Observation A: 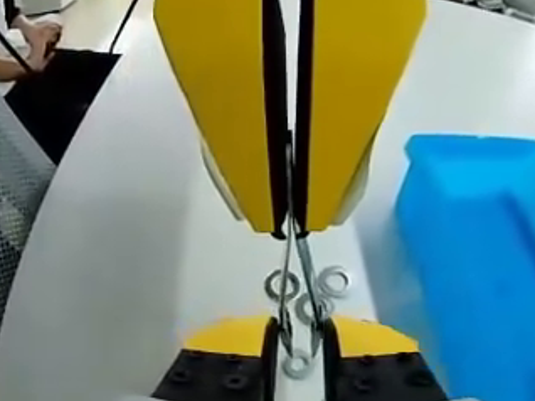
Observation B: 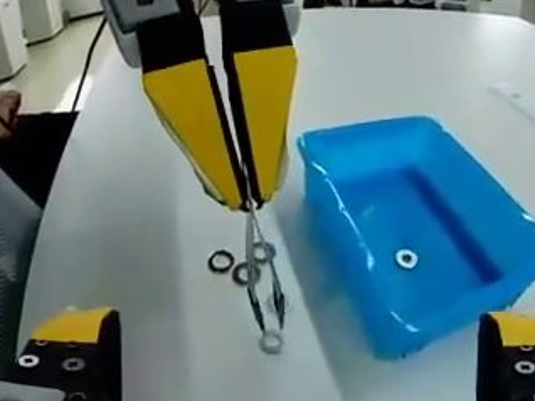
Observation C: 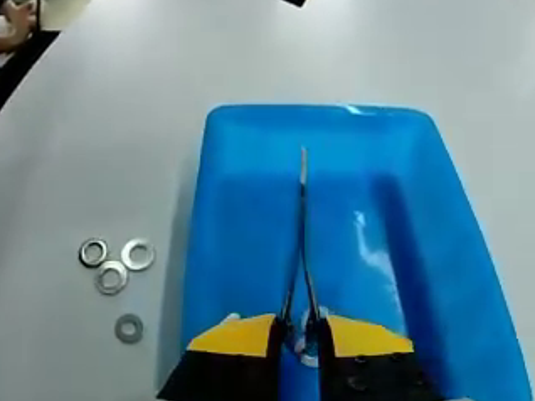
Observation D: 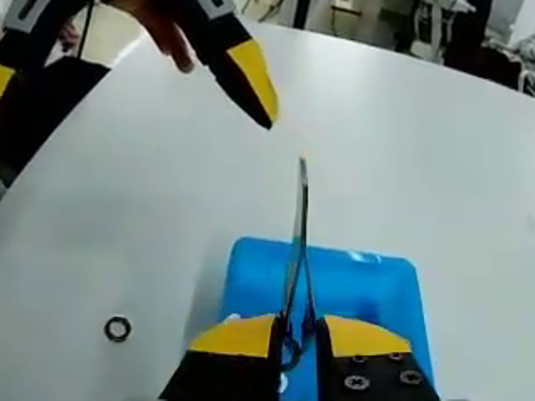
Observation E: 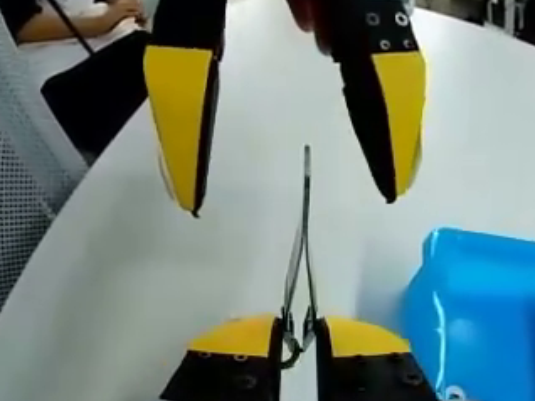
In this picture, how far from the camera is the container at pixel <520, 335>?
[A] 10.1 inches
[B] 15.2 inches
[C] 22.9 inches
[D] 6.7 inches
[D] 6.7 inches
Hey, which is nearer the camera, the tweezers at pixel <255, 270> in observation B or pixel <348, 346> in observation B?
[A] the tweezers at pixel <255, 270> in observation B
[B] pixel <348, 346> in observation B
[B] pixel <348, 346> in observation B
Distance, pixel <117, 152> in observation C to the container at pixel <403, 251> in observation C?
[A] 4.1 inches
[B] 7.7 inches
[B] 7.7 inches
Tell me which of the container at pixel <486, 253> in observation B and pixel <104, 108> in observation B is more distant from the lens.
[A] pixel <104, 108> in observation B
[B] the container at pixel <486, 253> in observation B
[A] pixel <104, 108> in observation B
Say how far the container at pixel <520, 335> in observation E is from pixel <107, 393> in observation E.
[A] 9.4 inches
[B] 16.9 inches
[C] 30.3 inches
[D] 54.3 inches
[A] 9.4 inches
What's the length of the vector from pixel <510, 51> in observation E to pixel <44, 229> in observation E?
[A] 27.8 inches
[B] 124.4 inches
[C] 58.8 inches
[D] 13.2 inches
[A] 27.8 inches
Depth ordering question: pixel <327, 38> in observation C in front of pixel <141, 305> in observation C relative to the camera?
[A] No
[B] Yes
[A] No
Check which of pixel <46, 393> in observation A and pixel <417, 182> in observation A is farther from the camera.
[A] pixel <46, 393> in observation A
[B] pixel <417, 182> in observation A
[B] pixel <417, 182> in observation A
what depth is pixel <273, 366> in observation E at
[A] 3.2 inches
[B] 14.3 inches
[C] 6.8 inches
[A] 3.2 inches
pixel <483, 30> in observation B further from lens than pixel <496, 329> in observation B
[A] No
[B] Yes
[B] Yes
